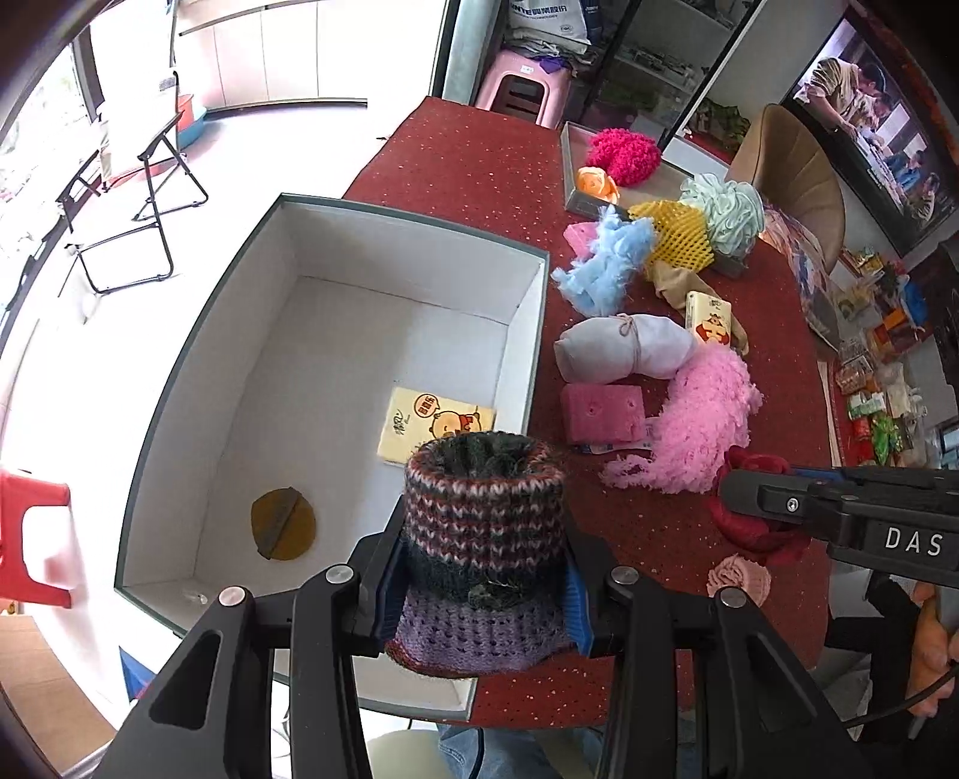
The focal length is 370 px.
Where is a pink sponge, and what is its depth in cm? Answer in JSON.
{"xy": [597, 412], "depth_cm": 28.0}
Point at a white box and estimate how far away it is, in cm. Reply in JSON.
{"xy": [341, 301], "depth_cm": 28.6}
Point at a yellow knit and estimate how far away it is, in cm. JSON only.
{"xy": [681, 225], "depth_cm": 36.3}
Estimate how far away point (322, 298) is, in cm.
28.3
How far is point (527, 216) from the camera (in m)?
0.37
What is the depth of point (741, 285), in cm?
43.0
